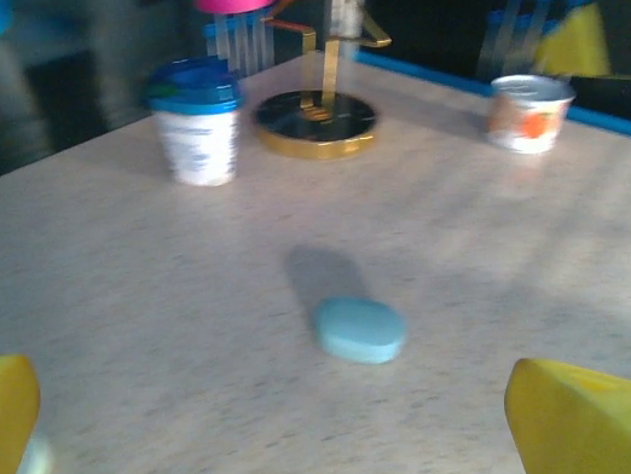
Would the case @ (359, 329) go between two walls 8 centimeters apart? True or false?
True
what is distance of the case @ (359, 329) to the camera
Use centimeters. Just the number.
31.0
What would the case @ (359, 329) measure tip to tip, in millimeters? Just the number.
60
